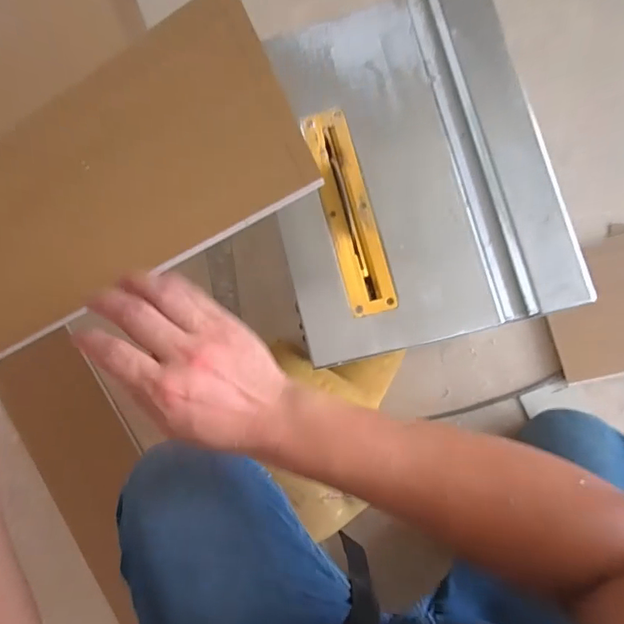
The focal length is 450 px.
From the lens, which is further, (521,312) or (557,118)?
(557,118)

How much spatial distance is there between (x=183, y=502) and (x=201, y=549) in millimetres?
40

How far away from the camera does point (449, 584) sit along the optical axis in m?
0.531

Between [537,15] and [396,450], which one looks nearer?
[396,450]

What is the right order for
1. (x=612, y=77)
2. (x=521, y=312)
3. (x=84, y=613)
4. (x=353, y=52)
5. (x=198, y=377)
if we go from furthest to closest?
(x=612, y=77)
(x=84, y=613)
(x=353, y=52)
(x=521, y=312)
(x=198, y=377)

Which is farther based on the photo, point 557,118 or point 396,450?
point 557,118

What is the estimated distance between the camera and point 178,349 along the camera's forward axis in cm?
27.7

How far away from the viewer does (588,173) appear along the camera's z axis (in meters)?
0.819

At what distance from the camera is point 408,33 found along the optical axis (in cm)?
56.0

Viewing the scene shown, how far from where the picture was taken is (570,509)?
0.909ft

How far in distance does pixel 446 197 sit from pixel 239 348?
0.326 m

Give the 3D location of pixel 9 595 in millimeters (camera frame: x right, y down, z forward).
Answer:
(-267, 251, 347)

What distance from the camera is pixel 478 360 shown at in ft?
2.556

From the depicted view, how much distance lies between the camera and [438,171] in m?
0.527

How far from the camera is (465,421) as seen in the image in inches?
29.67

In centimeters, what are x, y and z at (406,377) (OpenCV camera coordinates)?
(14.8, 11.0, 74.9)

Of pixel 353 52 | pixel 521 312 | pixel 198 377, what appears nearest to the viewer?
pixel 198 377

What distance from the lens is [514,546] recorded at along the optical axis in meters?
0.280

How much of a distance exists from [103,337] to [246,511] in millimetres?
201

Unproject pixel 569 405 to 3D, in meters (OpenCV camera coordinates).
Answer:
(0.400, 0.153, 0.758)

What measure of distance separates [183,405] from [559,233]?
0.438 m

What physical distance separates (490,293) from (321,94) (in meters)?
0.298

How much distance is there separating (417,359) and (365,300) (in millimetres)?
297
